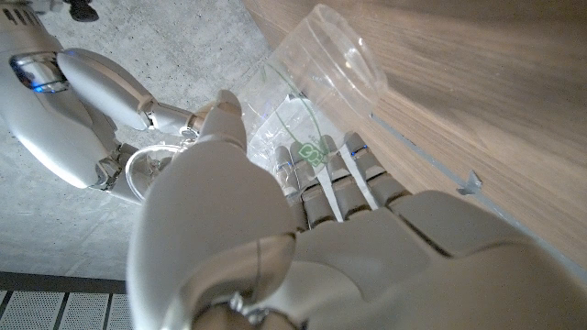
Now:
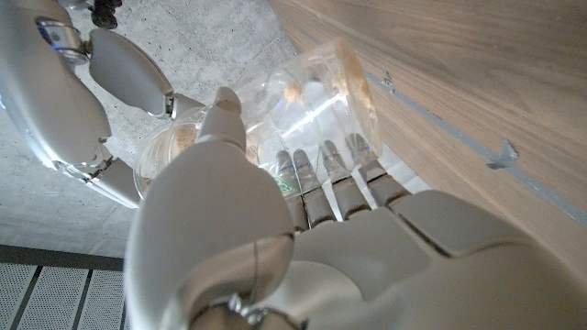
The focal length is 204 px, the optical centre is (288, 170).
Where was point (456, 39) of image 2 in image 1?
[419, 79]
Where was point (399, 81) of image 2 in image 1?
[375, 107]
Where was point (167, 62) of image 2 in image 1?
[154, 79]
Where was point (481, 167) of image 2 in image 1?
[453, 191]
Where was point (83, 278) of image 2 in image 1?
[59, 301]
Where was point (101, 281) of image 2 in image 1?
[78, 305]
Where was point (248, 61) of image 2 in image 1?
[236, 78]
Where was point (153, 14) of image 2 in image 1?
[141, 32]
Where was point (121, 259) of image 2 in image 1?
[101, 280]
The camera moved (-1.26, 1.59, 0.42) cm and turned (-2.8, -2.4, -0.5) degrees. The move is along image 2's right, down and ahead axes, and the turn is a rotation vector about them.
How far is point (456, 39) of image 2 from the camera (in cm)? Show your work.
In image 1: (419, 79)
Lens distortion: small, but non-square pixels can throw off triangulation
Depth by eye ≈ 15.8 cm
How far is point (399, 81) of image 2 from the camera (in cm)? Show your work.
In image 1: (375, 107)
Lens distortion: small, but non-square pixels can throw off triangulation
Depth by eye ≈ 27.6 cm
